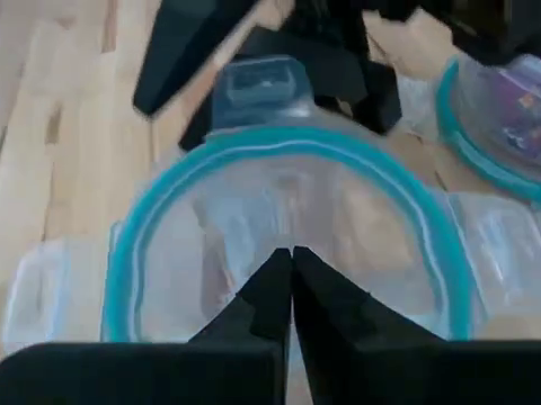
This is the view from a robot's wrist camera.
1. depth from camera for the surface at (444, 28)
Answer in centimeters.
32.4 centimeters
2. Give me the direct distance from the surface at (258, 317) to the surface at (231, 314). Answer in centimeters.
0.5 centimeters
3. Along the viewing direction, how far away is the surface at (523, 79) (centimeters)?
18.2 centimeters
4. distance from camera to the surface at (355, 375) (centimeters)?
5.8 centimeters
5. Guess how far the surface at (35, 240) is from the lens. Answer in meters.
0.234 meters
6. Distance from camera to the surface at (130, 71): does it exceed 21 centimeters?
Yep
